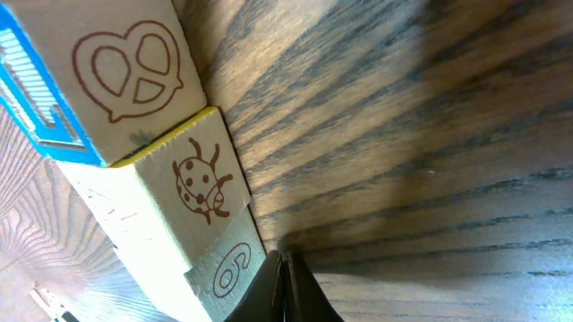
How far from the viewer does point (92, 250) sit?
22.3 cm

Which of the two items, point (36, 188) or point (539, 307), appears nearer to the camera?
point (539, 307)

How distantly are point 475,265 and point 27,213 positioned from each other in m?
0.347

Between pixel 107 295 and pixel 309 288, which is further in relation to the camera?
pixel 107 295

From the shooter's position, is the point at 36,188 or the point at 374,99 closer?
the point at 374,99

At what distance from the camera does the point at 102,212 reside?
0.078 meters

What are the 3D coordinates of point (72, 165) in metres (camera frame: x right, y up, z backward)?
(-0.050, -0.001, -0.069)

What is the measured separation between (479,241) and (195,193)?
6.3 cm

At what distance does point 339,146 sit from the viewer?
0.064m

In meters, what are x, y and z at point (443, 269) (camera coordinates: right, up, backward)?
(0.038, -0.026, -0.068)

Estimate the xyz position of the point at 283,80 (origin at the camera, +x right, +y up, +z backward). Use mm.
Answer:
(0, 17, -62)

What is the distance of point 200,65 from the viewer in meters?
0.070

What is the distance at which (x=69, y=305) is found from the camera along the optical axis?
52.1cm

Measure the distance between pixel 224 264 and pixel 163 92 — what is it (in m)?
0.051

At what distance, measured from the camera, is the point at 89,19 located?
0.164 ft

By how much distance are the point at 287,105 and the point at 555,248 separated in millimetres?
58

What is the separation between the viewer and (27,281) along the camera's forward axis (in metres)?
0.602

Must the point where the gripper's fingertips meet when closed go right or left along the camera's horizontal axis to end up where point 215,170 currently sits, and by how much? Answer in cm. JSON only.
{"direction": "left", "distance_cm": 1.7}

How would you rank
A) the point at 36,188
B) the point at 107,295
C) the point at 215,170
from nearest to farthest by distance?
the point at 215,170 < the point at 36,188 < the point at 107,295

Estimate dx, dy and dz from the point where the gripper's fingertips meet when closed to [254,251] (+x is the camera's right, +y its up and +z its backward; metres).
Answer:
(-0.009, 0.005, -0.001)

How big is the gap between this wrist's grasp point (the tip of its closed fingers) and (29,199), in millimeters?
249

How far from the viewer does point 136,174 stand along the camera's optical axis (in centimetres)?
5.8

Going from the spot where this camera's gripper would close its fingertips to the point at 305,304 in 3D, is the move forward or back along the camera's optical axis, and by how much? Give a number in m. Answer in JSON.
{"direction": "back", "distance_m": 0.035}

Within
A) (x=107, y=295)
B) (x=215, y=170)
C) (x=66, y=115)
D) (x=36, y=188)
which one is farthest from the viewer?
(x=107, y=295)

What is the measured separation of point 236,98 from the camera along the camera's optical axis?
0.071m

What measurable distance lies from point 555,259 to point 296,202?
0.055 m
